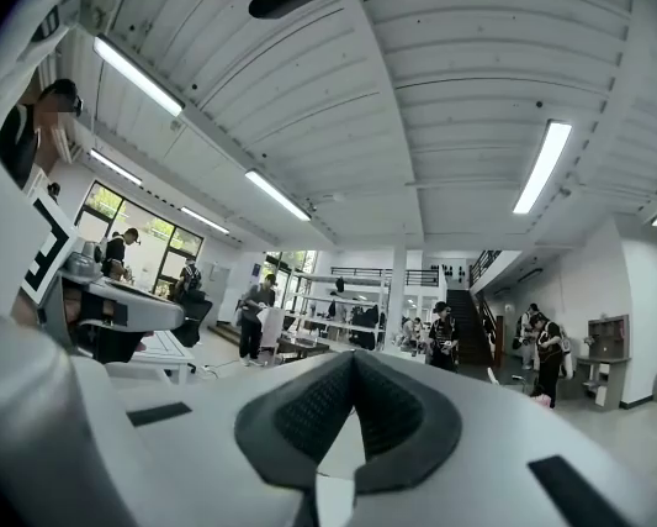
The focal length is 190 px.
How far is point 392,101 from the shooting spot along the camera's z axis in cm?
112.1

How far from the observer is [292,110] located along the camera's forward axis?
158.6 centimetres

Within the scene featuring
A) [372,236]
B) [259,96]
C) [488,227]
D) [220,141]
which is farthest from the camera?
[372,236]

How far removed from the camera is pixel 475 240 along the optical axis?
2705mm

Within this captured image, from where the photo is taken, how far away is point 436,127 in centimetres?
135.0

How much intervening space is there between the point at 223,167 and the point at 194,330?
8.073 feet

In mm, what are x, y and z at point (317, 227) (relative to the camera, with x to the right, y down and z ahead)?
(-228, -713, 3696)

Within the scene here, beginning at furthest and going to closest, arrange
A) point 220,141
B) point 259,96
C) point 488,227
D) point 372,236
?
1. point 372,236
2. point 488,227
3. point 220,141
4. point 259,96

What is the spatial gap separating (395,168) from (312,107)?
1.152 meters

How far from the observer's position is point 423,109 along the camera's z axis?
4.047 ft

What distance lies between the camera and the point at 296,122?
172.5 cm

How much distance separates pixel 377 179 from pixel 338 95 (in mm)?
1162

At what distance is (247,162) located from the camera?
2.354 metres

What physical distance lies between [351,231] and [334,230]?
15.02 inches

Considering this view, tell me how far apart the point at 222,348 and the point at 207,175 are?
132.46 inches

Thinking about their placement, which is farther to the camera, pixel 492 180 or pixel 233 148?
pixel 233 148

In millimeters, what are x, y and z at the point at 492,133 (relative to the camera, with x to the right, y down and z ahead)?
(1528, -1261, 1143)

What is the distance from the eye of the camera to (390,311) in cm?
313.8

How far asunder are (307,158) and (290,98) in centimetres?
81.0

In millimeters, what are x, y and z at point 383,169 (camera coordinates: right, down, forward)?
(660, -1159, 2067)

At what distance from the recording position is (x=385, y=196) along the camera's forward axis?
253.5 cm

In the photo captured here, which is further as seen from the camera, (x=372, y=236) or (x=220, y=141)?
(x=372, y=236)

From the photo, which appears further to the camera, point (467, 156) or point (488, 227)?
point (488, 227)
